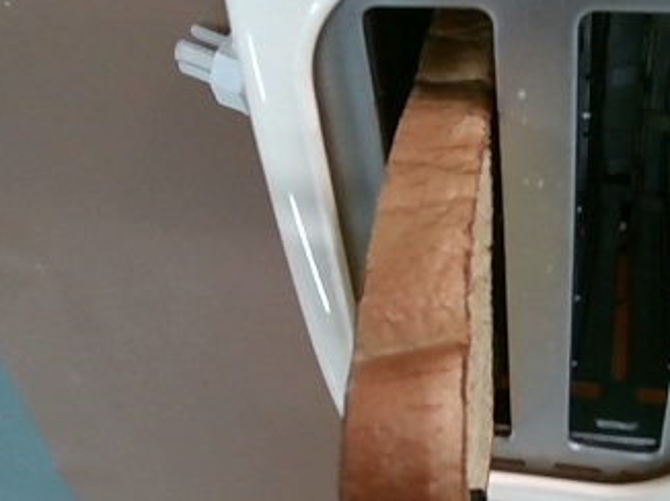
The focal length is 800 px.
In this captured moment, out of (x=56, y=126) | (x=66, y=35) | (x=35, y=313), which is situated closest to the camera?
(x=66, y=35)

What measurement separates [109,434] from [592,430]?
456 mm

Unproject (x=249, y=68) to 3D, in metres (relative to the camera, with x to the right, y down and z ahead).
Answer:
(-0.016, -0.036, 0.161)

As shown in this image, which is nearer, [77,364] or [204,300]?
[204,300]

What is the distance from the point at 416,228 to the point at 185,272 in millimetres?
338

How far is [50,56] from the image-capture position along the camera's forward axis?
0.387m

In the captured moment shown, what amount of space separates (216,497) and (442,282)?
534mm

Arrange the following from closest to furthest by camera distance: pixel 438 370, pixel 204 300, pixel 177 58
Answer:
pixel 438 370 < pixel 177 58 < pixel 204 300

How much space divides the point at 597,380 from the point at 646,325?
0.027m

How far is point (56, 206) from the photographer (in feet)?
1.493

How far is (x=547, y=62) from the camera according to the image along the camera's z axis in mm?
145

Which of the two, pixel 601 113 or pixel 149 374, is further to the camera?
pixel 149 374

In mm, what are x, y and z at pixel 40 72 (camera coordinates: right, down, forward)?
(-135, -83, 396)

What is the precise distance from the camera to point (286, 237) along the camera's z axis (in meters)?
0.189

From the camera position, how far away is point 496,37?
0.144m

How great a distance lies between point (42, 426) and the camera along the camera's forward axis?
61.8cm

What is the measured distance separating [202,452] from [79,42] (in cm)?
31.3

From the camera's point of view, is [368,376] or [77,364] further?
[77,364]

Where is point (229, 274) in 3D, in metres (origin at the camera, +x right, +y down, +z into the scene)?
(-0.056, 0.013, 0.450)

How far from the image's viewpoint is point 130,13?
35.8cm

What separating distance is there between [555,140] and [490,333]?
0.050m

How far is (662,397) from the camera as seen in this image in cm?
19.5

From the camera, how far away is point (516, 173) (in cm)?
16.5
